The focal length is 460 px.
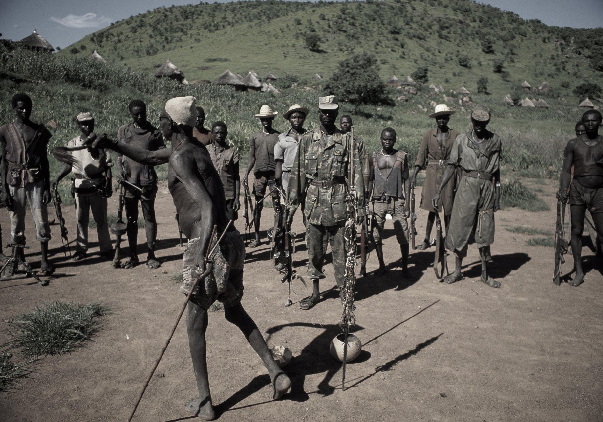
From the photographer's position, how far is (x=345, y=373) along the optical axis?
13.5ft

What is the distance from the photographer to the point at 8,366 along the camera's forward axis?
408 cm

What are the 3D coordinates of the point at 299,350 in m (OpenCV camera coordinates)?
(-0.02, 1.39, 4.63)

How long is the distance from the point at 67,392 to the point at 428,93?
4624 cm

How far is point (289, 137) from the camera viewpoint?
7219 mm

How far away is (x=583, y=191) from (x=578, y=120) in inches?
1431

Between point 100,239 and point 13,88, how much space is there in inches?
705

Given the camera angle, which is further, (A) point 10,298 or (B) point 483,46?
(B) point 483,46

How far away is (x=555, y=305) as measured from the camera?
5797mm

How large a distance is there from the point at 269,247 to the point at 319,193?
311 cm

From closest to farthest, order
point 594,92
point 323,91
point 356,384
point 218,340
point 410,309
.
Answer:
point 356,384, point 218,340, point 410,309, point 323,91, point 594,92

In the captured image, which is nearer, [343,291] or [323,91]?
[343,291]

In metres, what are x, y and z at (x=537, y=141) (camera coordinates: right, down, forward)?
(9.21, -2.71, 18.12)

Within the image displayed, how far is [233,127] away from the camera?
20.1 metres

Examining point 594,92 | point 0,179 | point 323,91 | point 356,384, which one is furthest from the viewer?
point 594,92

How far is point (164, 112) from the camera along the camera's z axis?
349 centimetres

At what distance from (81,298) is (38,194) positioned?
5.73 feet

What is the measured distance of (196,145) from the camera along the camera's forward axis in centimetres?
344

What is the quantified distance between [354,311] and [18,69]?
2440 centimetres

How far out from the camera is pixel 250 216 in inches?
415

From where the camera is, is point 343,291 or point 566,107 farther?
point 566,107

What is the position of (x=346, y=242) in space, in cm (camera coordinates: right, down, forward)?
(44, 30, 446)

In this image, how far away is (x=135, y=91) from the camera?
25672mm
